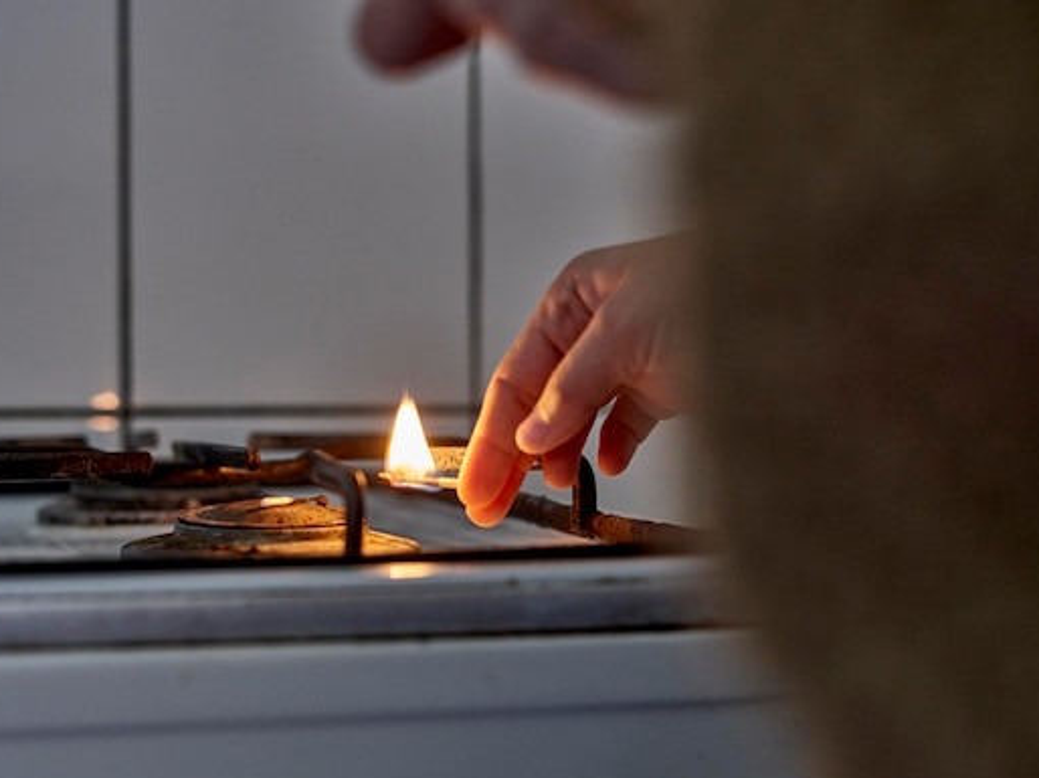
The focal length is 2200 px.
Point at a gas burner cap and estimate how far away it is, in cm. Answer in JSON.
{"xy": [263, 532], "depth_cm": 75.7}
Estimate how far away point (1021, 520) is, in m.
0.425
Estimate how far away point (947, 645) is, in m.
0.426
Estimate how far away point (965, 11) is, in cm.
42.1
